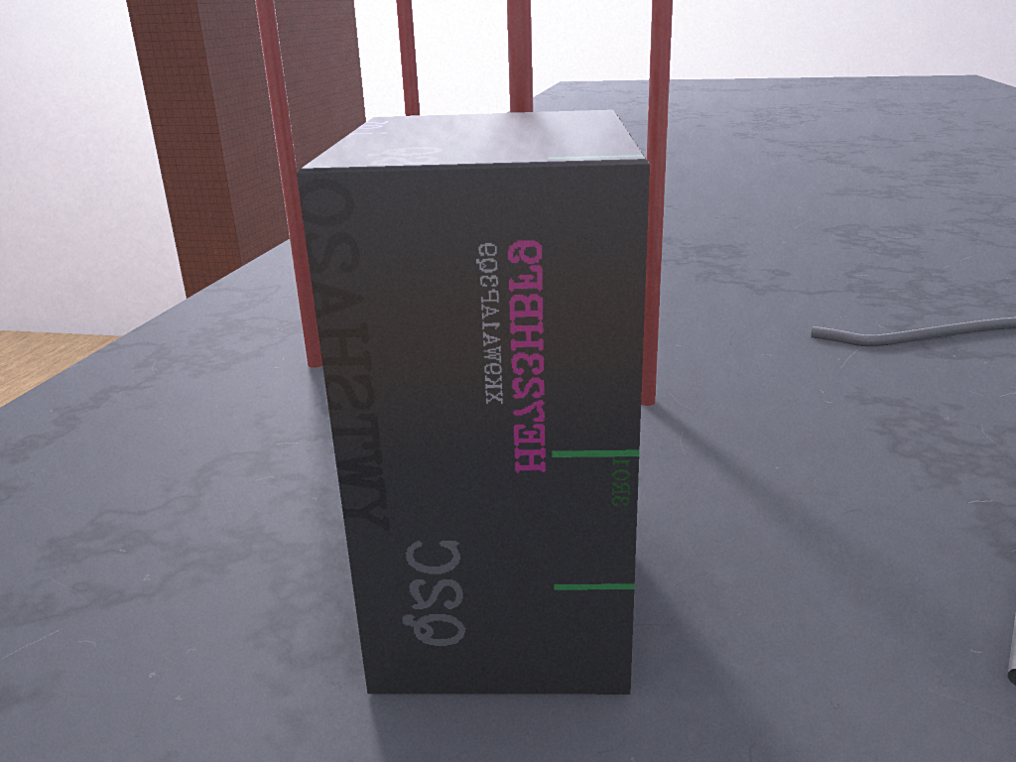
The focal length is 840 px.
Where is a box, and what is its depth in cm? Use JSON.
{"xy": [485, 393], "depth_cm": 16.9}
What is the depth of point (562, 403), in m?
0.17
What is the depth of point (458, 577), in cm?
18.9
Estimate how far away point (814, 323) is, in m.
0.42
